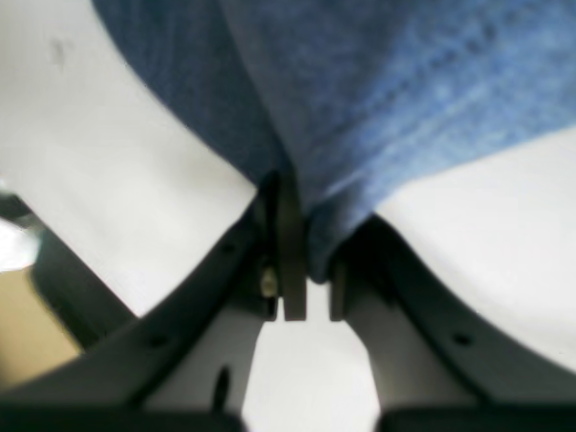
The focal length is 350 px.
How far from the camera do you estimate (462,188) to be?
0.349ft

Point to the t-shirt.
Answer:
(414, 60)

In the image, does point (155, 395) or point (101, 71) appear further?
point (101, 71)

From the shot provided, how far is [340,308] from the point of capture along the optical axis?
0.102 meters

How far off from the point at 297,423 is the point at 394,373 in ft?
0.312

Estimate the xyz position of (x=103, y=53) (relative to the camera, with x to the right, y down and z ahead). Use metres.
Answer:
(-0.093, -0.083, 0.185)

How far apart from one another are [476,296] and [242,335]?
76mm

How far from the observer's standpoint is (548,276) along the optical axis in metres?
0.098

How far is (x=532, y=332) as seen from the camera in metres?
0.102

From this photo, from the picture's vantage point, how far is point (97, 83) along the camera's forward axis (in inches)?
7.44

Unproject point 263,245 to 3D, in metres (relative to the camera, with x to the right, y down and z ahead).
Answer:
(-0.006, 0.008, 0.093)

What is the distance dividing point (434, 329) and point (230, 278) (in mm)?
41

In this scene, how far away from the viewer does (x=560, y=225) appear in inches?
3.76

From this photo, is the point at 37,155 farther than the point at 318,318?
Yes

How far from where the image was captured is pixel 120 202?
18.8cm

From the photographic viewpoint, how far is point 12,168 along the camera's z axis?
24.2 centimetres

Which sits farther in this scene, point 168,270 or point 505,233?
point 168,270
